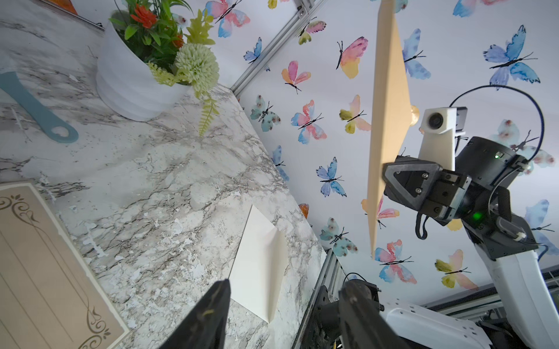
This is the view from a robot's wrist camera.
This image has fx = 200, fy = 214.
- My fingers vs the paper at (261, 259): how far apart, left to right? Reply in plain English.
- Roughly 48 millimetres to the left.
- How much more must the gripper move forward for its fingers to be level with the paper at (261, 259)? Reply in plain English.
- About 253 millimetres.
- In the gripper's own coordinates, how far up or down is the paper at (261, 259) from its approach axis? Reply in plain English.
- The gripper should go 265 millimetres down.
